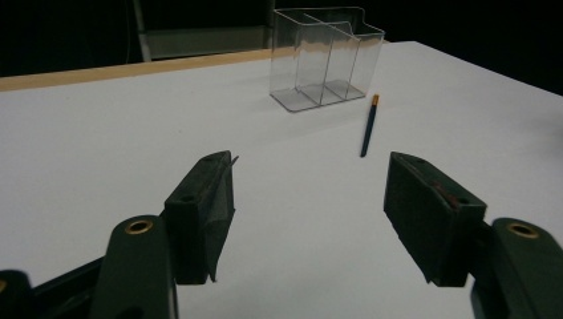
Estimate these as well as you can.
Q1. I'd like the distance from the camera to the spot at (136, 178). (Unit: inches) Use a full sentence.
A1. The depth of the spot at (136, 178) is 9.1 inches.

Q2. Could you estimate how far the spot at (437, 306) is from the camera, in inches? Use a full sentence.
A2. Relative to the camera, the spot at (437, 306) sits at a depth of 6.9 inches.

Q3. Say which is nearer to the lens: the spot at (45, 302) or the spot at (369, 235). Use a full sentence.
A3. Of the spot at (45, 302) and the spot at (369, 235), the lower depth value goes to the spot at (45, 302).

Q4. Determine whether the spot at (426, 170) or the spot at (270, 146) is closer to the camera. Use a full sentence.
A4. Depth-wise, of the spot at (426, 170) and the spot at (270, 146), the nearer is the spot at (426, 170).

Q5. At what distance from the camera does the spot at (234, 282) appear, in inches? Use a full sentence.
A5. The spot at (234, 282) is at a depth of 6.8 inches.

